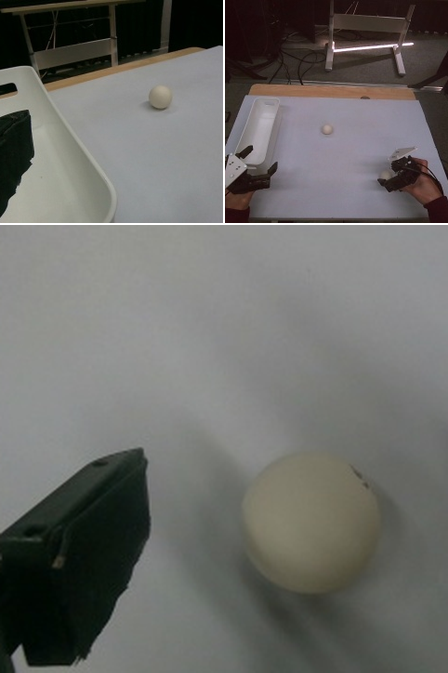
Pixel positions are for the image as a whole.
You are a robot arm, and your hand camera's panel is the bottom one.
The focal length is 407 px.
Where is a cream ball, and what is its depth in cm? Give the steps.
Pixel: (312, 522)
Edges: (310, 451), (310, 593)
Span in the image = 593 − 451 = 142 px
Physical span ≈ 3.9 cm
Distance = focal length × physical span ÷ span in the image = 407 × 3.9 ÷ 142 = 11.2 cm
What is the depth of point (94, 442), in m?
0.15
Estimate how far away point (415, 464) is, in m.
0.14
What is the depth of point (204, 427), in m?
0.15
